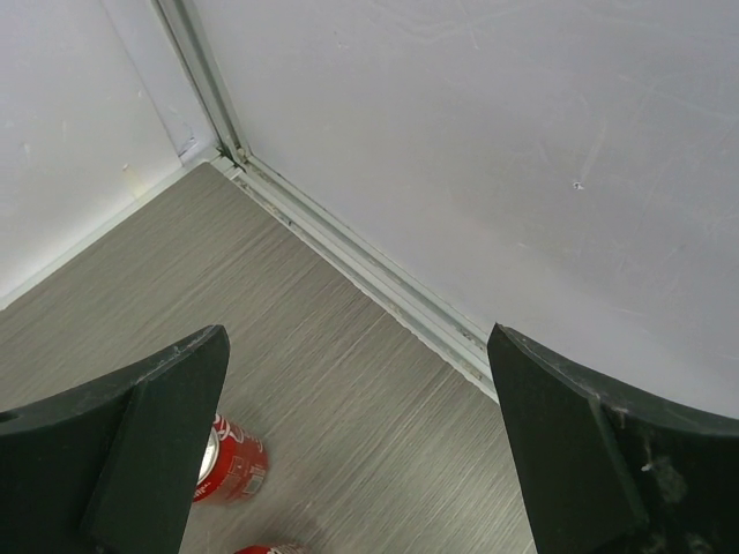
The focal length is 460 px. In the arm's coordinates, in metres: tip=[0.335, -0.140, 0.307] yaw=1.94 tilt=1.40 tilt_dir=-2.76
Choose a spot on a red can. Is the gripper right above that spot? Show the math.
Red can: at (231, 462)
Where the gripper would land: (389, 467)
Gap right in the image ≈ -0.109 m
Gap up in the image ≈ -0.009 m
Image right, in the arm's axes = (cos(yaw), sin(yaw)) = (cos(1.94), sin(1.94)) = (-0.361, 0.933)
Image up, in the arm's axes = (-sin(yaw), cos(yaw)) = (-0.933, -0.361)
Move = gap right × image right + gap up × image up = -0.109 × (-0.361, 0.933) + (-0.009) × (-0.933, -0.361) = (0.048, -0.098) m
Target = tip + move = (0.335, -0.140) + (0.048, -0.098) = (0.383, -0.238) m
Distance to move = √(0.048² + (-0.098)²) = 0.109 m
Lined up (within 0.02 m)? 0.109 ≥ 0.02, so no
